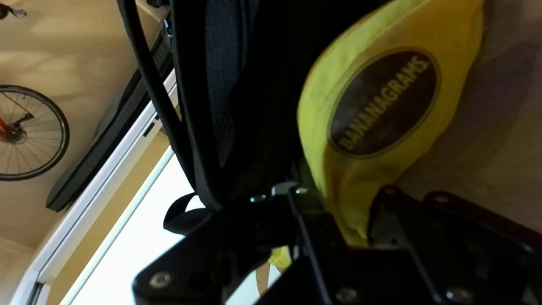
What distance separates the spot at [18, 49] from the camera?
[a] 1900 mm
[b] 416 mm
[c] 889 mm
a

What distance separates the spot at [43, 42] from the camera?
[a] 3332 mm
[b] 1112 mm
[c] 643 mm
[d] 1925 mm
d

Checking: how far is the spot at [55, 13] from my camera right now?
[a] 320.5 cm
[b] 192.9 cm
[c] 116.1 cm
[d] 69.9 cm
b

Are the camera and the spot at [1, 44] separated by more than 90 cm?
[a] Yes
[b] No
a

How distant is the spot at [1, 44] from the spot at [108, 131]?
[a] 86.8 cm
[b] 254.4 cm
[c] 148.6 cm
a

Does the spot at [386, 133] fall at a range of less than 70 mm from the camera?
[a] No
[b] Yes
a

